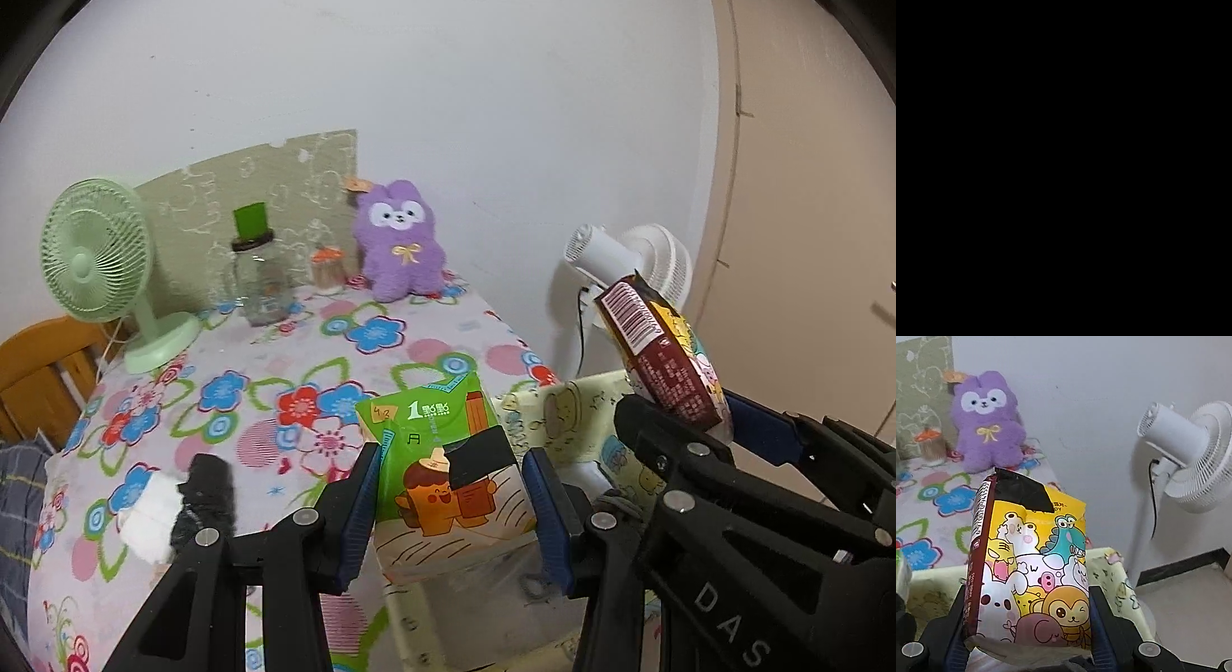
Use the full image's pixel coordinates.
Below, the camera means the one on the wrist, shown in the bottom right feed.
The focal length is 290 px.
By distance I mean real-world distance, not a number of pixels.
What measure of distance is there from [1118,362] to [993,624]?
0.710 meters

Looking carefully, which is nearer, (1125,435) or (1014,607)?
(1014,607)

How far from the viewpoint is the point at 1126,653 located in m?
0.075

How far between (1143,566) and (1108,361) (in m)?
0.803

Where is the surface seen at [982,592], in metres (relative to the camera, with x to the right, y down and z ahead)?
(-0.025, 0.028, 0.086)

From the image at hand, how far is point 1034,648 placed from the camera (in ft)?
0.284

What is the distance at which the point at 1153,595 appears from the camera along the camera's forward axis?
1.190 meters

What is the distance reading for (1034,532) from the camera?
0.109 metres

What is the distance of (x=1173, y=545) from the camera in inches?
43.80

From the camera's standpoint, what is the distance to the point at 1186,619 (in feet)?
3.510

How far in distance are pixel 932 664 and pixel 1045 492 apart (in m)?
0.083

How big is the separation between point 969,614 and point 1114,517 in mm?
857

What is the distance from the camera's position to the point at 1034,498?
12.1 cm

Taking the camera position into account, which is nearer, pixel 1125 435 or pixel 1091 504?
pixel 1125 435

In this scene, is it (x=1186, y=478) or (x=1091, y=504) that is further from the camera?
(x=1091, y=504)

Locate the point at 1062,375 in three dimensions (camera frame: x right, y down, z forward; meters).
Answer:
(0.003, -0.300, 0.641)

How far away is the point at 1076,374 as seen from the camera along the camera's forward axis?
0.648 m
